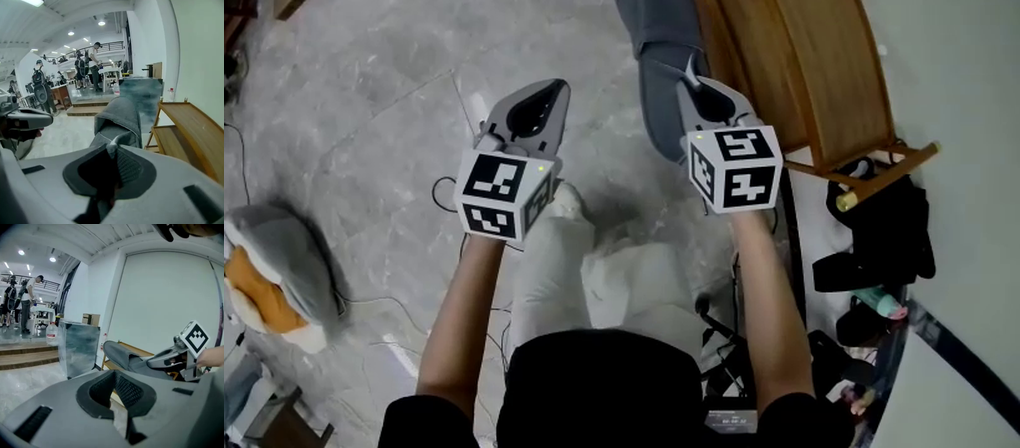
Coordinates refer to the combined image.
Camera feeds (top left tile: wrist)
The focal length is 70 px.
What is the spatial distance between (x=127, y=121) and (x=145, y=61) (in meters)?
1.607

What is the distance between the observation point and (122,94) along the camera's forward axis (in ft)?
2.735

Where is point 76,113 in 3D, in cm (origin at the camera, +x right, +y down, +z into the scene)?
(-89.9, 5.6, 173.9)

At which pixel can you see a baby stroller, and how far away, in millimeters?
[118, 116], 151 millimeters

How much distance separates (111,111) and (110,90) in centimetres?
243.6

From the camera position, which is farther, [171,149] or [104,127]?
[171,149]

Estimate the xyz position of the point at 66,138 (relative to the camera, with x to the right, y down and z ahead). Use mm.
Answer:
(-791, 475, 1116)

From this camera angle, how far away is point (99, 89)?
2.678 metres

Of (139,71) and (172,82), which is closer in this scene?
(172,82)

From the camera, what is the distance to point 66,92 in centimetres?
208.8

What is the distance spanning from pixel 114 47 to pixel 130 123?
7.124m

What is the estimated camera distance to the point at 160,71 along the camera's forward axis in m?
0.736

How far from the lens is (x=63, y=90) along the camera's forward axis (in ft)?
6.450

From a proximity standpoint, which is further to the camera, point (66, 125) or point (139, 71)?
point (139, 71)

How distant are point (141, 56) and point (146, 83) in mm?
1229

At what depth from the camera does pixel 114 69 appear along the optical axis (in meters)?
1.935

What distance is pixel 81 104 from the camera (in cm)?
197.8

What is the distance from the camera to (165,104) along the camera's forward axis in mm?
436
